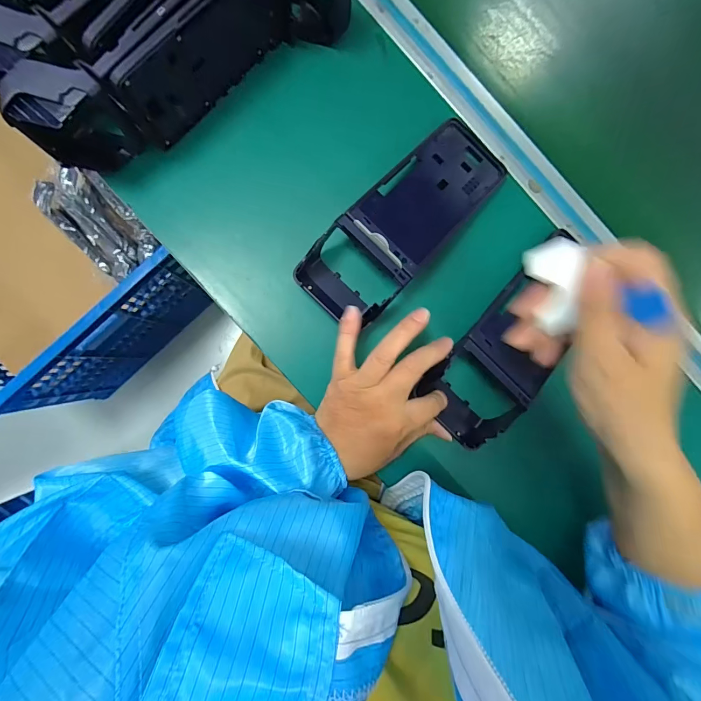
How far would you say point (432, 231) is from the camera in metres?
0.334

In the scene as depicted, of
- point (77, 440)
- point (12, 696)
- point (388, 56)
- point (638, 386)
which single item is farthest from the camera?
point (77, 440)

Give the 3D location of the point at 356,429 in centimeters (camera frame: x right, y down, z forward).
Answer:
(0.5, 6.4, 29.5)

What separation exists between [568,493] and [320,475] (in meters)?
0.244

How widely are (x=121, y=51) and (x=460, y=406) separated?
0.386 metres

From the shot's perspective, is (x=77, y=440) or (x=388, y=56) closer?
(x=388, y=56)

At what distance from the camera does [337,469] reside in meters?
0.301

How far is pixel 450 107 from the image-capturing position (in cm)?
35.8

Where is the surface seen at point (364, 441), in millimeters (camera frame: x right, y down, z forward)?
(11, 73, 295)

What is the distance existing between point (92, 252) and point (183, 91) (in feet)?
1.736

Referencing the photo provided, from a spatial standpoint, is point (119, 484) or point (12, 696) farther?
point (119, 484)

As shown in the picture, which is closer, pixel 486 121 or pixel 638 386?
pixel 638 386

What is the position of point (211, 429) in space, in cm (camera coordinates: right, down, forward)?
(-10.9, 6.2, 28.7)

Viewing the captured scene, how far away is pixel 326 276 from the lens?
34.4 centimetres

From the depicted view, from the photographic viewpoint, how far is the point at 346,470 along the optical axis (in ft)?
1.000

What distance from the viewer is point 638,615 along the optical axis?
0.807ft

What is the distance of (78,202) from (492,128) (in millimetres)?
732

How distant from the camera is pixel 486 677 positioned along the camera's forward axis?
13.1cm

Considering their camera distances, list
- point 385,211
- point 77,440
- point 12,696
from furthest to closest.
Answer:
point 77,440 > point 385,211 > point 12,696

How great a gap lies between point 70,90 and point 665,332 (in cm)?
39.3

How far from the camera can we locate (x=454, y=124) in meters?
0.357

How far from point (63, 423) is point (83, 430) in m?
0.070

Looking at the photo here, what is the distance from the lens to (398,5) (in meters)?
0.357
